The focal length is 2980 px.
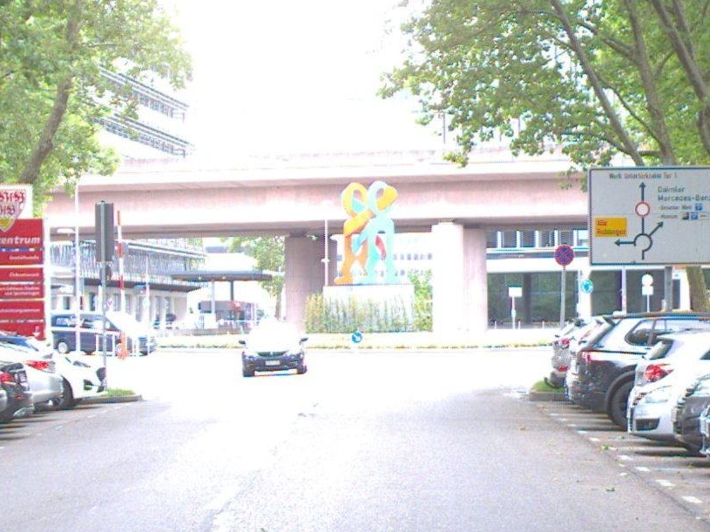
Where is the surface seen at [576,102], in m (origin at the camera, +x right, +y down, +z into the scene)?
(5.12, -3.76, 69.01)

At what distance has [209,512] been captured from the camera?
23.3 metres

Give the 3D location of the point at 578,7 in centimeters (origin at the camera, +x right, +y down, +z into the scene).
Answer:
(501, -574, 6688)

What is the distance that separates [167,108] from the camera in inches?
2946

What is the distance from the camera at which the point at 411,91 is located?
66.5 metres

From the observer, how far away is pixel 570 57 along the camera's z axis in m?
77.8

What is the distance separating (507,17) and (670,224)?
1743 centimetres

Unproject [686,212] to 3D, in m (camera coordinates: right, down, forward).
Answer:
(6.34, -1.01, 57.16)

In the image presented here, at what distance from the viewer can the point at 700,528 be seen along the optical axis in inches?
839

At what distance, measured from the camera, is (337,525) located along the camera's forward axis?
21809 millimetres

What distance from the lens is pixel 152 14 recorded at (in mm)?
74255

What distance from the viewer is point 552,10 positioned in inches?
2617

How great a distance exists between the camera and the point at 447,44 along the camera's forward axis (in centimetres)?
6722
